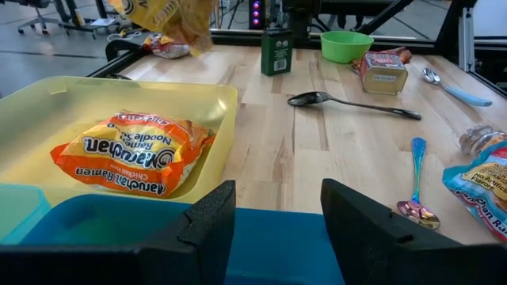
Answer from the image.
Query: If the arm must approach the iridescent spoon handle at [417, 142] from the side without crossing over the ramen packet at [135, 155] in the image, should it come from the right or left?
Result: right
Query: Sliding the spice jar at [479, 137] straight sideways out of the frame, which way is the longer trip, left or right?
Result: left
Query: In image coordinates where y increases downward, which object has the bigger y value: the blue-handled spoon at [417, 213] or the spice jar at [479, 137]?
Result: the blue-handled spoon
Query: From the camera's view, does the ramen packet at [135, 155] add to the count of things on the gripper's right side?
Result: no
